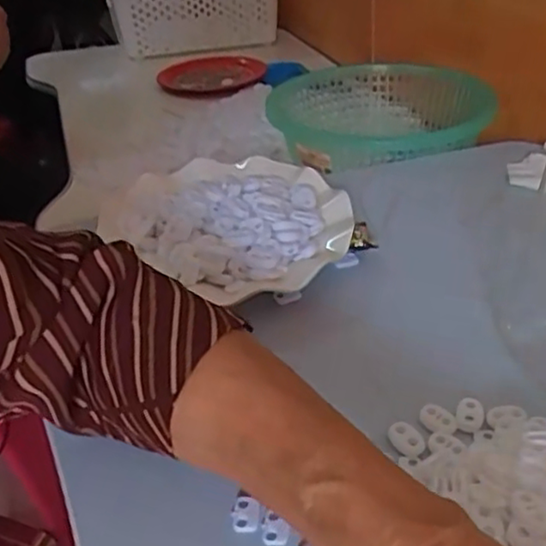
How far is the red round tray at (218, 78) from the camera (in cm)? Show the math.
Edges: (157, 82), (266, 71)
Actual size ≈ 17.7 cm
Size in the image = √((266 - 157)² + (82 - 71)²) = 110 px
Focal length ≈ 660 px
Depth = focal length × actual size / size in the image = 660 × 17.7 / 110 = 106.2 cm
